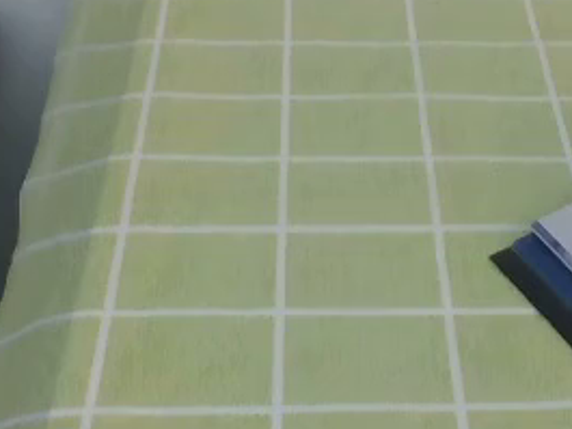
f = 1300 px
> Does the spot at (x=80, y=5) lie beyond 30cm of the camera? Return a boolean.
true
> Which is the more faraway one, the spot at (x=275, y=180) or the spot at (x=132, y=29)?
the spot at (x=132, y=29)
> Determine the distance from the spot at (x=562, y=145) to the spot at (x=275, y=180).
10.9cm
> Tell me the distance from the camera to the spot at (x=562, y=145).
48.4cm
> Check whether the spot at (x=525, y=147) lies at a greater depth than the spot at (x=447, y=421). Return a boolean.
true
> Let me know the depth of the spot at (x=562, y=147).
48.4cm
> How far is the spot at (x=525, y=147) located from the spot at (x=562, y=147)?
1.4cm
> What's the spatial distance between the spot at (x=132, y=29) and the spot at (x=447, y=421)?
26.7cm
